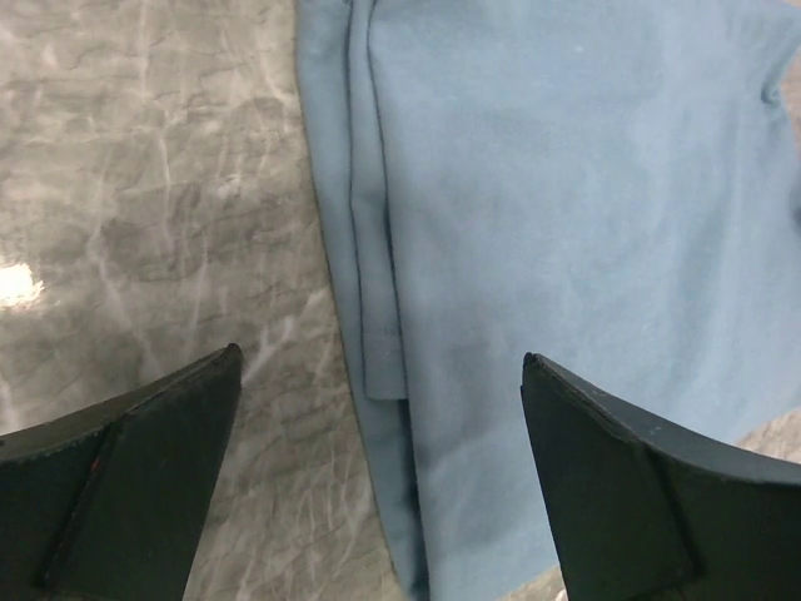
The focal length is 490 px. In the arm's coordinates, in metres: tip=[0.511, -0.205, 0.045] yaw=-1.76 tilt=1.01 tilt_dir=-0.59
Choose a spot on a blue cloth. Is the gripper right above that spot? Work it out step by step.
Blue cloth: pixel (555, 178)
Where the gripper would land: (342, 354)
Error right in the picture ≈ 0.088 m
Error up in the picture ≈ 0.071 m
Picture right, in the arm's axes = (cos(yaw), sin(yaw)) = (cos(-1.76), sin(-1.76)) = (-0.188, -0.982)
Picture up, in the arm's axes = (-sin(yaw), cos(yaw)) = (0.982, -0.188)
Move = error right · picture right + error up · picture up = 0.088 · (-0.188, -0.982) + 0.071 · (0.982, -0.188) = (0.053, -0.100) m
New position = tip + move = (0.511, -0.205) + (0.053, -0.100) = (0.564, -0.305) m
Distance to move = √(0.053² + (-0.100)²) = 0.113 m
Lined up (within 0.02 m)? 0.113 ≥ 0.02, so no
